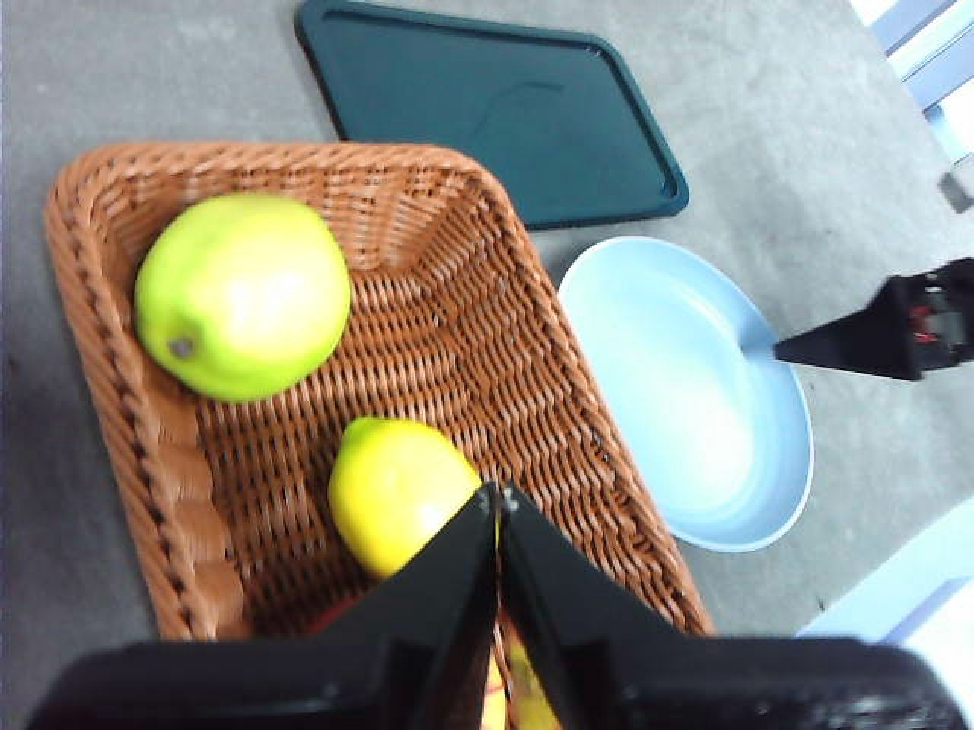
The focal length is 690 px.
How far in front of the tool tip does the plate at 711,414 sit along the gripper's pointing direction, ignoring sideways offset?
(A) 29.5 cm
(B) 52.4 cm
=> (A)
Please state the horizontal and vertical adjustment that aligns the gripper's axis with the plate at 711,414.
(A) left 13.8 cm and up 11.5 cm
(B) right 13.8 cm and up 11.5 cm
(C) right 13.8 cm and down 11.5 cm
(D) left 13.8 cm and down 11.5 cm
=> (C)
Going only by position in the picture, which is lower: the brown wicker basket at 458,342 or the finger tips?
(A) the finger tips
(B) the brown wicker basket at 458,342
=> (A)
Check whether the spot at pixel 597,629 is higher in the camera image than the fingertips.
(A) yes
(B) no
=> (B)
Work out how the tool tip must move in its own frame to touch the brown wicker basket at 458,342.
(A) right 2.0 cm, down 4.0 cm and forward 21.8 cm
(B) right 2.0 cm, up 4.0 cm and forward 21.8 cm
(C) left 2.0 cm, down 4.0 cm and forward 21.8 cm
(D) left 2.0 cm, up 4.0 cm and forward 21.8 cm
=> (C)
